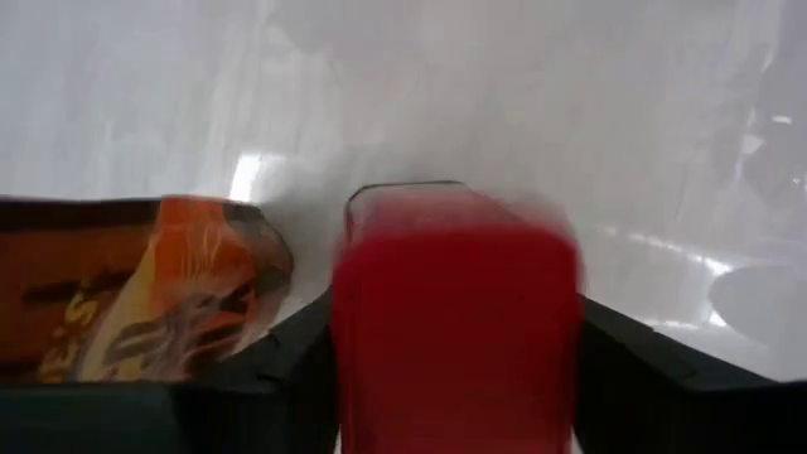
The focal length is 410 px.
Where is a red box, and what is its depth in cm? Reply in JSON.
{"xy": [455, 329], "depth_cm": 7.3}
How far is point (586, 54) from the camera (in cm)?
15.4
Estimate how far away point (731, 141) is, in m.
0.167
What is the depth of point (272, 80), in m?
0.142
